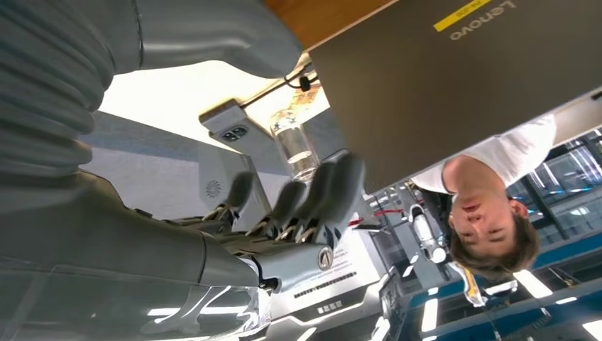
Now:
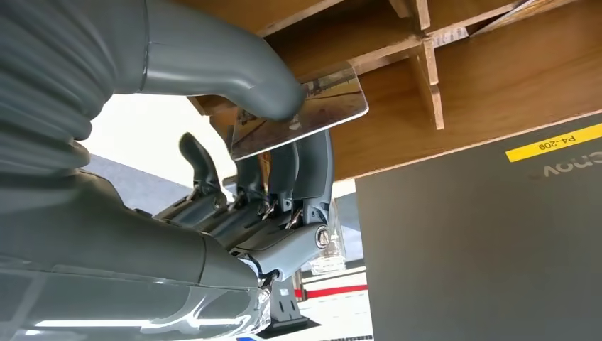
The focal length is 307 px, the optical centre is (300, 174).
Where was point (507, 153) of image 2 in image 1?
[434, 26]
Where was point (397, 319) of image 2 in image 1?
[378, 166]
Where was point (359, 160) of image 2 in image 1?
[332, 23]
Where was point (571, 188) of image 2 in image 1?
[481, 38]
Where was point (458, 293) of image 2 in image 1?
[417, 133]
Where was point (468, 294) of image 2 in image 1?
[425, 131]
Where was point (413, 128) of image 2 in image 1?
out of view
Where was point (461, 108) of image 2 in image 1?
out of view
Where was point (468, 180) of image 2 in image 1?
[410, 53]
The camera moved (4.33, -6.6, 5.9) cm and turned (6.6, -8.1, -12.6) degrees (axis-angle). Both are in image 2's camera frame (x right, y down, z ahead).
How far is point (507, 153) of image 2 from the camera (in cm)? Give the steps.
In image 1: (434, 26)
Lens distortion: small
Without the rotation = (434, 26) rotated by (-6.6, 8.1, 12.6) degrees = (509, 95)
Parallax in y = 95 - 153 = -58 px
Pixels from centre = 95 - 174 = -79 px
Depth = (focal length × move down - pixels from centre × move ahead) / parallax = (307 × (-6.6) - (-79) × 5.9) / (-58) = (-2026.2 - (-466.1)) / (-58) = -1560.1 / (-58) = 26.9 cm
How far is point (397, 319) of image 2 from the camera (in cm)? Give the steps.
In image 1: (378, 166)
Lens distortion: small
Without the rotation = (378, 166) rotated by (-6.6, 8.1, 12.6) degrees = (423, 225)
Parallax in y = 225 - 319 = -94 px
Pixels from centre = 225 - 174 = 51 px
Depth = (focal length × move down - pixels from centre × move ahead) / parallax = (307 × (-6.6) - 51 × 5.9) / (-94) = (-2026.2 - 300.9) / (-94) = -2327.1 / (-94) = 24.8 cm
